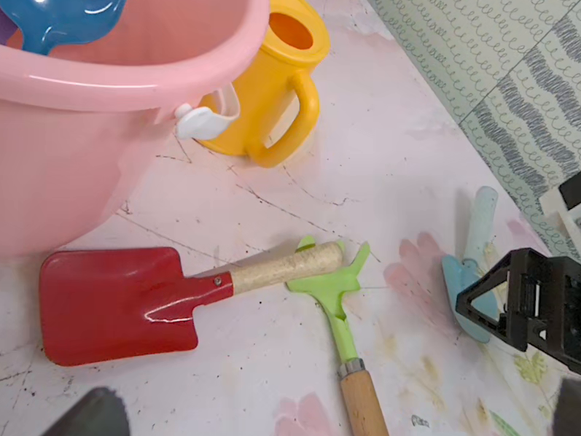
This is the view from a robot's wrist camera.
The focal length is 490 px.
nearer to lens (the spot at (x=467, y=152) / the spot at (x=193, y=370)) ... the spot at (x=193, y=370)
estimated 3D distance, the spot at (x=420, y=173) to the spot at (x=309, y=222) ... 197 mm
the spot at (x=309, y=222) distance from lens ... 452 mm
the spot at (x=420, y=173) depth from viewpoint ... 581 mm
